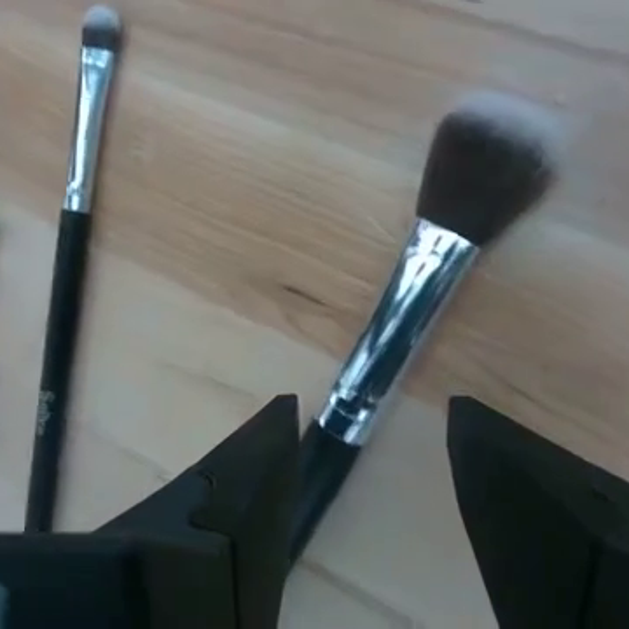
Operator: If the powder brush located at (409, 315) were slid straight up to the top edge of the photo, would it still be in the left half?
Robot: no
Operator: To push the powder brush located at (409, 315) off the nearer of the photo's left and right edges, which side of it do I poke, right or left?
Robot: left
